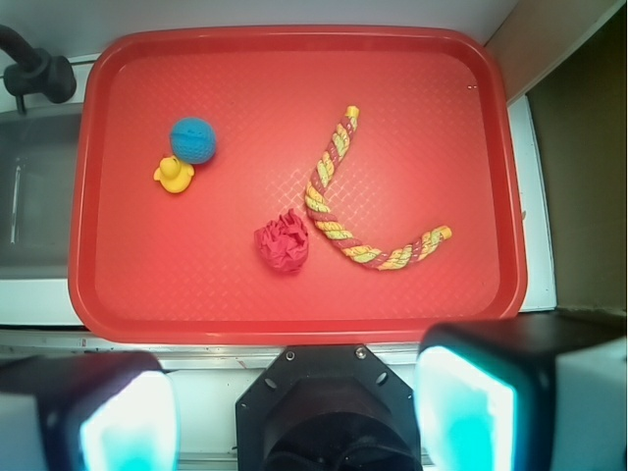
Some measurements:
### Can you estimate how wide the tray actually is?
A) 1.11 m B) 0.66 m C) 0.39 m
C

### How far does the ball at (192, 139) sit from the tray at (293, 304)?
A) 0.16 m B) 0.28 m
A

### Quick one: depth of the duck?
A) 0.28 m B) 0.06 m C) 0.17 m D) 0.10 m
A

